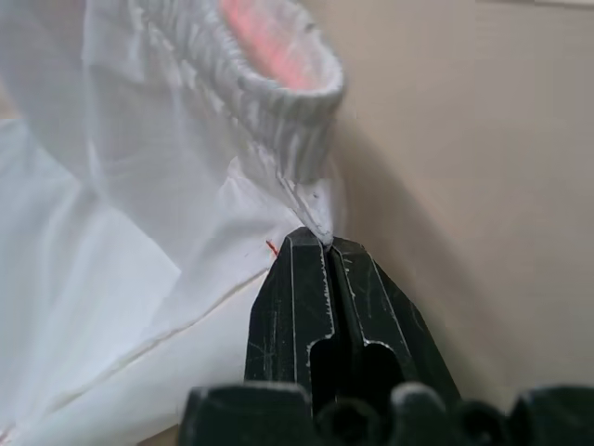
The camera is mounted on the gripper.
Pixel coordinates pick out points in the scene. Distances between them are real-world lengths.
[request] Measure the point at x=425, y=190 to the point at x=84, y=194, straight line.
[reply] 18.0 centimetres
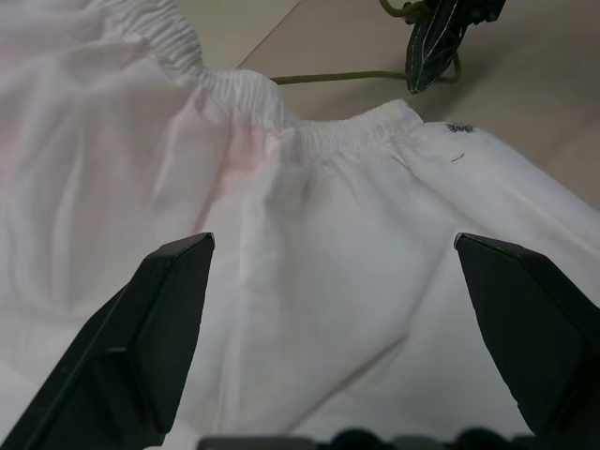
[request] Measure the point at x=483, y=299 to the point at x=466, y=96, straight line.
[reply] 26.0 centimetres
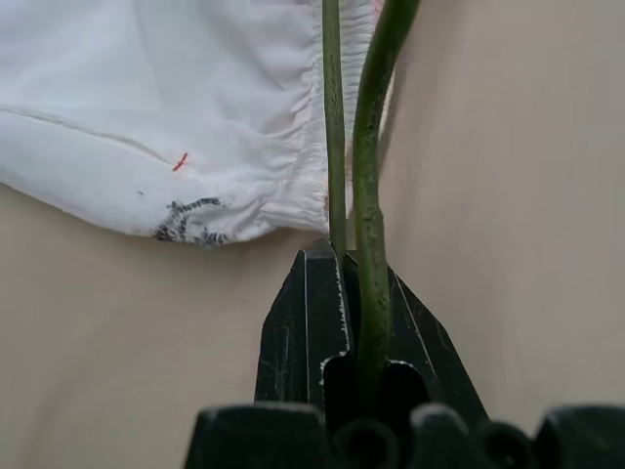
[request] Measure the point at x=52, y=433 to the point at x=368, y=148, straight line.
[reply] 15.9 centimetres
